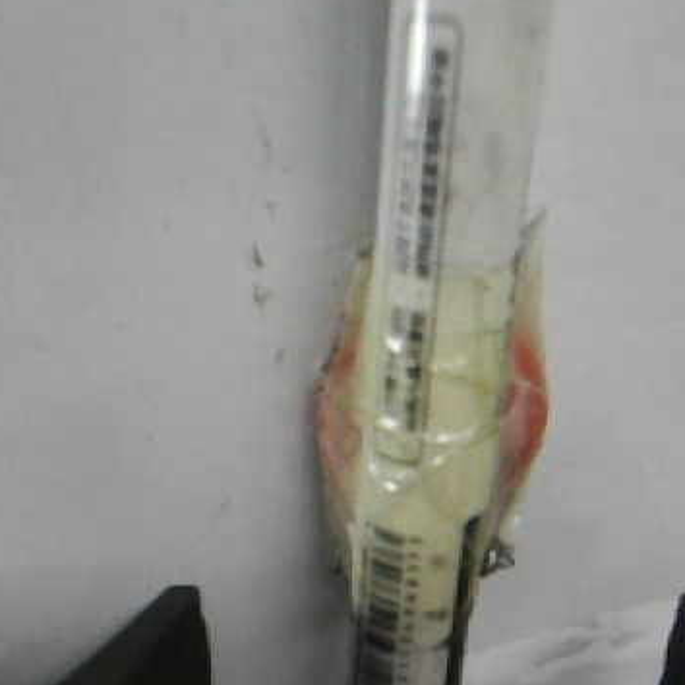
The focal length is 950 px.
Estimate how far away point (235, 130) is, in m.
0.109
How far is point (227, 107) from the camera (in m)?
0.108
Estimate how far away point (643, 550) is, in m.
0.141
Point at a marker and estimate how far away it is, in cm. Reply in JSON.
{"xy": [430, 420], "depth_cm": 10.2}
